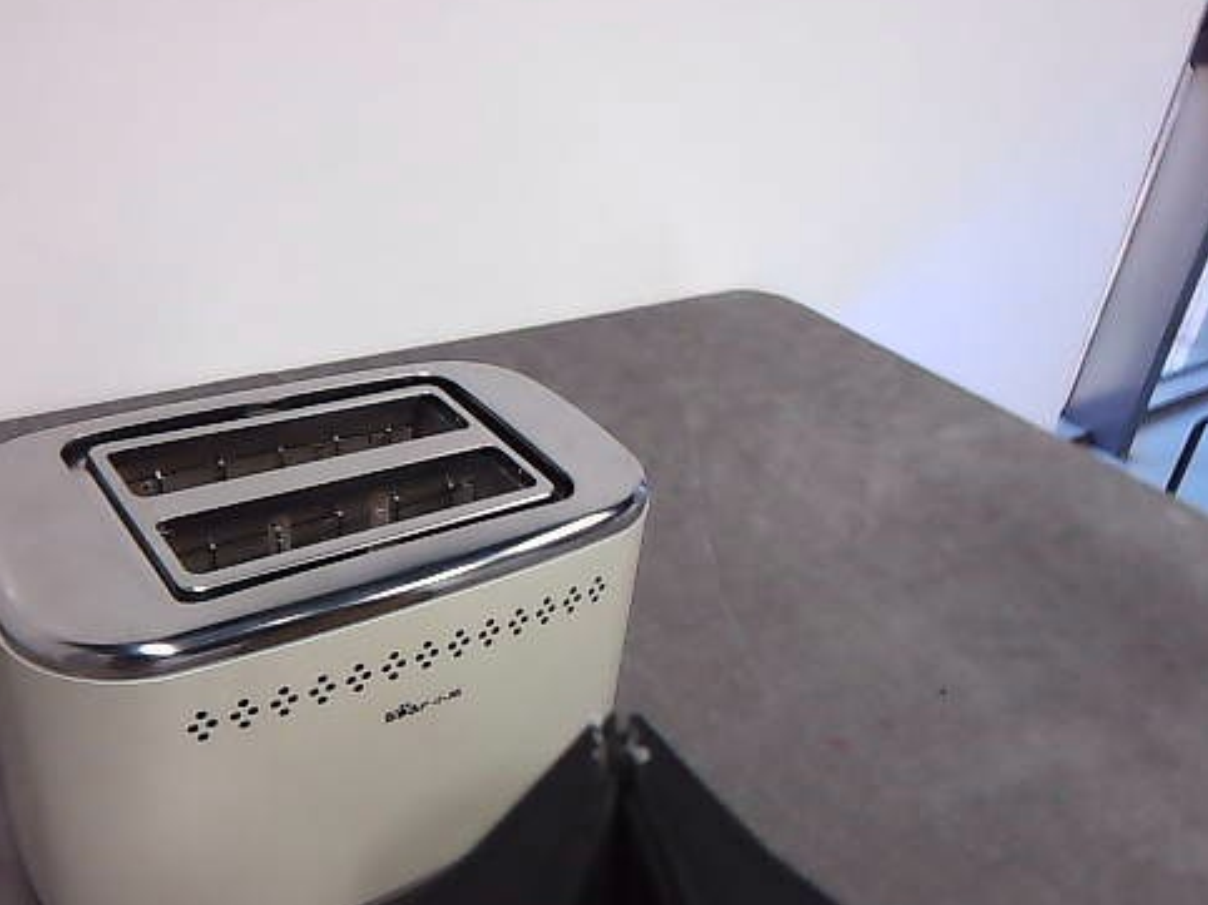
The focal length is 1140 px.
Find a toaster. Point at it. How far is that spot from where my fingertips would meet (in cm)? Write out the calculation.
Where the fingertips would meet: at (617, 755), depth: about 13.3 cm
Toaster: at (302, 622), depth: about 36.6 cm
Forward = object depth - fingertip depth = 36.6 - 13.3 = 23.3 cm
Right of the fingertips: about -10.2 cm
Down from the fingertips: about 0.5 cm
Straight-line distance = sqrt(forward^2 + right^2 + down^2) = sqrt(23.3^2 + (-10.2)^2 + 0.5^2) = 25.4 cm
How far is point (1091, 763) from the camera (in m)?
0.631
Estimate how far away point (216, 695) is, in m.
0.359
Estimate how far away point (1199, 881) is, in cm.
56.8
